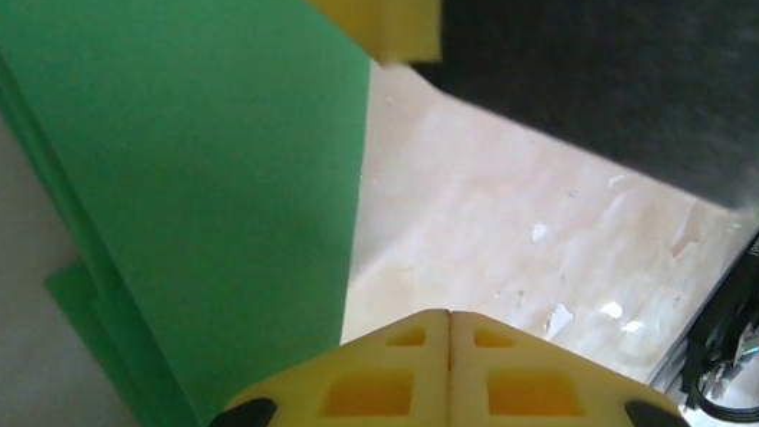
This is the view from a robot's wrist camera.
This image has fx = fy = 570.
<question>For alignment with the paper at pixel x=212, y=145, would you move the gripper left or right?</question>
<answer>left</answer>
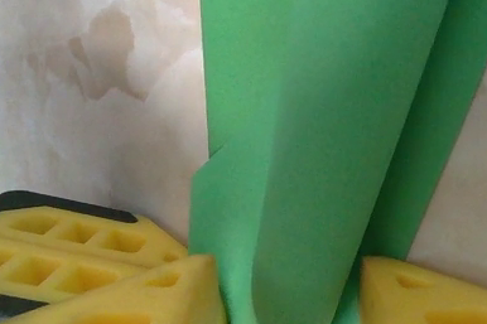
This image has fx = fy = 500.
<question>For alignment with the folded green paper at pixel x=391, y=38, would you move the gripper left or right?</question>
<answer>right</answer>
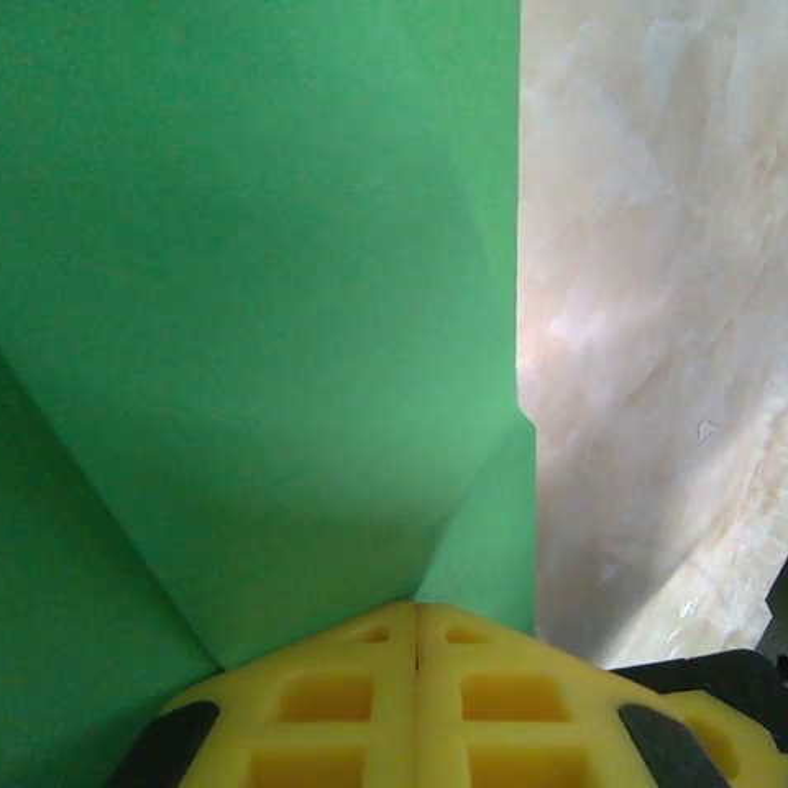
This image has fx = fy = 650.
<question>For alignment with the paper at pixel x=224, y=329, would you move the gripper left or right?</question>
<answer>left</answer>
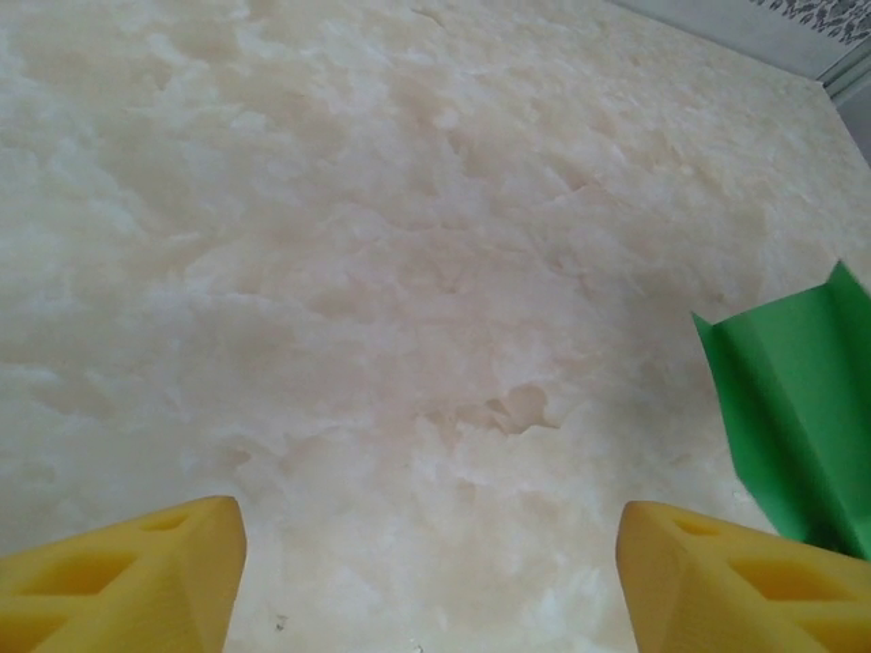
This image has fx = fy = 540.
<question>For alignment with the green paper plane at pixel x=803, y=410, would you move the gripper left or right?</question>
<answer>right</answer>
